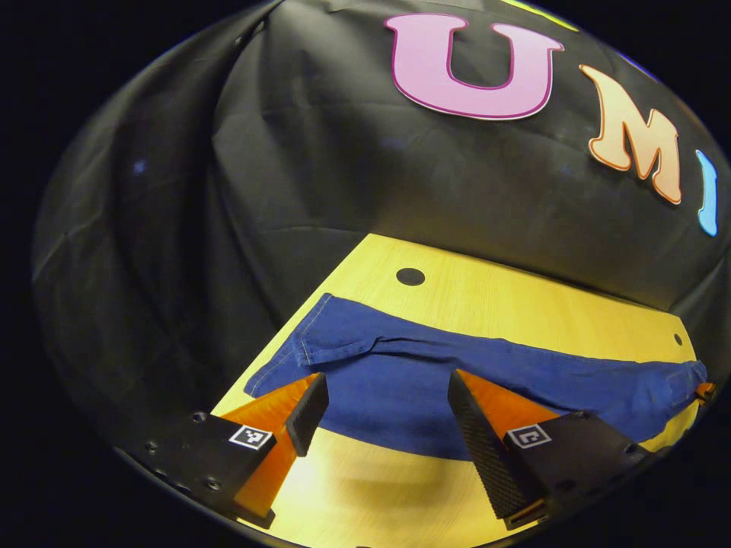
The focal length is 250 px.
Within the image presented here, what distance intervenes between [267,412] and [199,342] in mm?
666

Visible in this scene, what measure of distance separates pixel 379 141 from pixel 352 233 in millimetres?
247

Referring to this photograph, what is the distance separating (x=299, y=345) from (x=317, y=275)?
382mm

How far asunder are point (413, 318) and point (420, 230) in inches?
8.94

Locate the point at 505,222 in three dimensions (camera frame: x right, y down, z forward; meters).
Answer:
(0.257, -0.111, 0.390)

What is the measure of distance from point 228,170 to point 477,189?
0.59m

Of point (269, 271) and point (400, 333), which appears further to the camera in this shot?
point (269, 271)

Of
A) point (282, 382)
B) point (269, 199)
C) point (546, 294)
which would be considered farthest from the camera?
point (269, 199)

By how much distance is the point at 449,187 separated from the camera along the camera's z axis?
0.40 metres

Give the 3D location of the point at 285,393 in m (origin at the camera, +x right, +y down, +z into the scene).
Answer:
(-0.044, 0.071, 0.111)

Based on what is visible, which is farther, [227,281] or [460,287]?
[227,281]

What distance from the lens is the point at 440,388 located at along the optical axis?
25.0cm

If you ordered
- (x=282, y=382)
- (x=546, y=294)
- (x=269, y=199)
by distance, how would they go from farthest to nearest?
1. (x=269, y=199)
2. (x=546, y=294)
3. (x=282, y=382)

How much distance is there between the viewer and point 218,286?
598 millimetres

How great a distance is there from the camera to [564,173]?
26.8cm

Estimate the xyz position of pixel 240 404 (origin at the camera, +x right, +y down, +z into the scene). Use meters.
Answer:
(-0.154, 0.173, 0.222)

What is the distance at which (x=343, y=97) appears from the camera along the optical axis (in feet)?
1.12

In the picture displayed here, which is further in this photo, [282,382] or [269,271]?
[269,271]

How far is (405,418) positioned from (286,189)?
21.95 inches

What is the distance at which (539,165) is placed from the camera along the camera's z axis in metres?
0.28

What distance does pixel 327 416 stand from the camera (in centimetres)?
22.5

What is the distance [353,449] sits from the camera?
19.4 centimetres

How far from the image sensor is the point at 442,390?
0.810 ft
